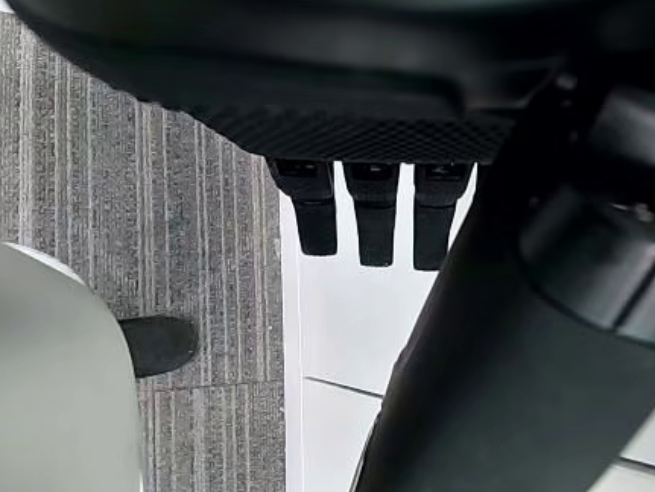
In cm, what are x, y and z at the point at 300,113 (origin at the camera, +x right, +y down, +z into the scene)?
(-0.4, -2.0, 7.3)

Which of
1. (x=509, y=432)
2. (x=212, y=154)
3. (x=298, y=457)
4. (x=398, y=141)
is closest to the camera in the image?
(x=509, y=432)

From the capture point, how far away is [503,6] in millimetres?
44

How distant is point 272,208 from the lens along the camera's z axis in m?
0.663

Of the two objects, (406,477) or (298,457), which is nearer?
(406,477)

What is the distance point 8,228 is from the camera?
1.909ft

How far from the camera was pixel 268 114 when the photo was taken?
0.241 ft

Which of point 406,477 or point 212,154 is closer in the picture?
point 406,477

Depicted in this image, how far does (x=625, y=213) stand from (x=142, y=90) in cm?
6.0

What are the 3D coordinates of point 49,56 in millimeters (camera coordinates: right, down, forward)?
(-325, -221, 627)

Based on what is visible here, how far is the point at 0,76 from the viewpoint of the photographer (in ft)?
2.000

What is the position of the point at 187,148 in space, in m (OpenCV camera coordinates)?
(-0.178, -0.125, 0.648)

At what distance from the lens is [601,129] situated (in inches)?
1.76

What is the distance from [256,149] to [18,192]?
0.606m

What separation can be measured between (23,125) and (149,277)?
8.61 inches

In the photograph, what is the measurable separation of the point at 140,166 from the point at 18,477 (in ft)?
1.802

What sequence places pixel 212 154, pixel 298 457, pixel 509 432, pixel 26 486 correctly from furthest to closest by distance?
1. pixel 212 154
2. pixel 298 457
3. pixel 26 486
4. pixel 509 432

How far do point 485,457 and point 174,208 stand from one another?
615 mm

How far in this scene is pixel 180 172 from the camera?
640 mm

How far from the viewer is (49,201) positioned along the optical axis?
0.597m

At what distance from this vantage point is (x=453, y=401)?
0.057 m

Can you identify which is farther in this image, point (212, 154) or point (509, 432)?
point (212, 154)

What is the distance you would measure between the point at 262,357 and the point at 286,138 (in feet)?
1.867
